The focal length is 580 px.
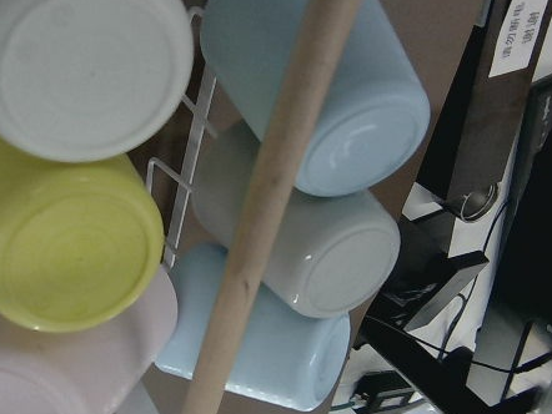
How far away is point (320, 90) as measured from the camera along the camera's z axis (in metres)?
0.17

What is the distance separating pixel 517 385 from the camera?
615 mm

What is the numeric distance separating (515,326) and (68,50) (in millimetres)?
565

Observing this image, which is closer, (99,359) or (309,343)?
(99,359)

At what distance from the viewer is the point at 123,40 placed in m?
0.14

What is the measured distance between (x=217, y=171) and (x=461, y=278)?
52.5 centimetres

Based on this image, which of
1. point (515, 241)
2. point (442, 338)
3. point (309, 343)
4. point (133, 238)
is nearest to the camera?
point (133, 238)

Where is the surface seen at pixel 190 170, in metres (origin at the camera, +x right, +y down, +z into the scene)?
(-0.054, -0.023, 0.360)

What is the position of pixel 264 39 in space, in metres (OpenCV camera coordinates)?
(-0.005, -0.061, 0.215)

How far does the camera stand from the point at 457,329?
0.91 metres

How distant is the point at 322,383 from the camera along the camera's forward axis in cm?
27.5

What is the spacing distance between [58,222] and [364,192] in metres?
0.13

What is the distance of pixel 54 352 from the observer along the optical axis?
19.2 cm

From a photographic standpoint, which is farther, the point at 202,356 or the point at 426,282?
the point at 426,282

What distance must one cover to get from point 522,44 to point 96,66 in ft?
1.60

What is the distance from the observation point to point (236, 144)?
265 millimetres

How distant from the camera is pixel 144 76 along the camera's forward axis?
0.15 m

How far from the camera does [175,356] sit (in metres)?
0.28

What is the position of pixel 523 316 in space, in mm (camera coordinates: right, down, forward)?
(242, 108, 581)

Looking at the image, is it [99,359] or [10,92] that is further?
[99,359]

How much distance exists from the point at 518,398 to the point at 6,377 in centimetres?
57.0

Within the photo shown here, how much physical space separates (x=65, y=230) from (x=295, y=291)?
0.11m

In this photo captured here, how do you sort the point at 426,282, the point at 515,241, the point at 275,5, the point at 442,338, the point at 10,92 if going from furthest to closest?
the point at 442,338
the point at 426,282
the point at 515,241
the point at 275,5
the point at 10,92
